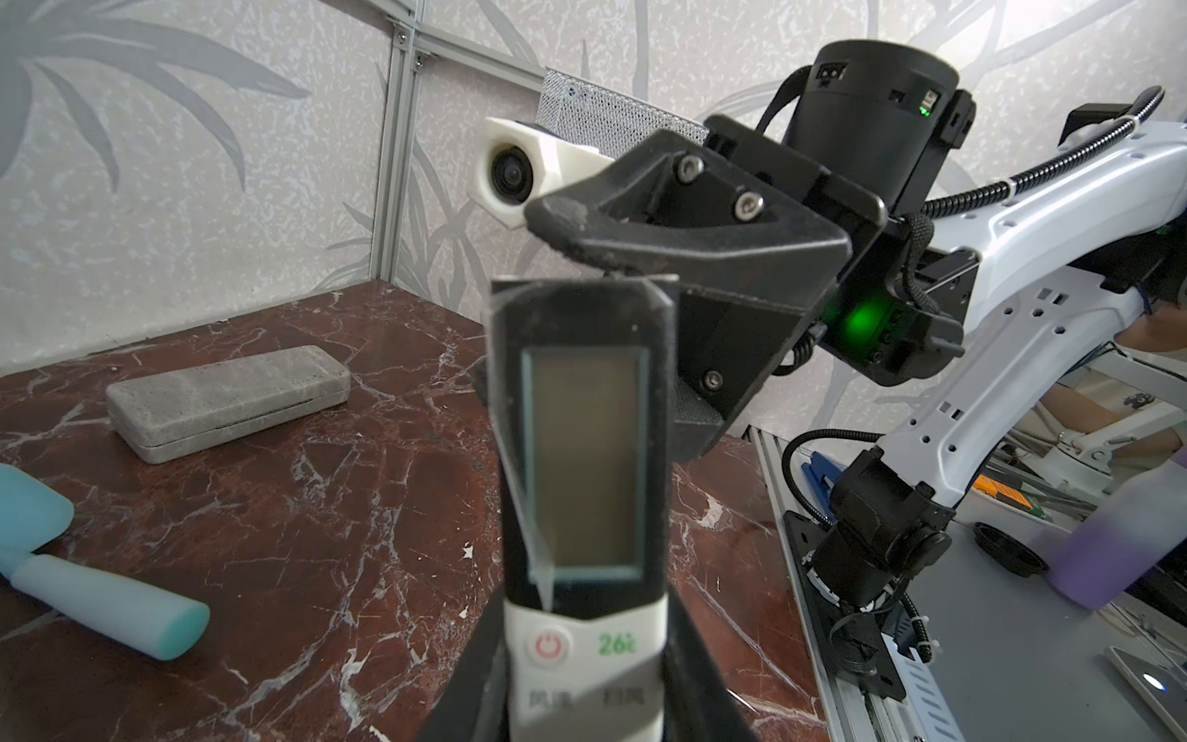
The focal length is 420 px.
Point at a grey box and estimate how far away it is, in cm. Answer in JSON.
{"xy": [183, 410], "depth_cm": 32.3}
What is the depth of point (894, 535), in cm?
36.0
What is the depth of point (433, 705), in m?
0.061
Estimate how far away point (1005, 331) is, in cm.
34.0
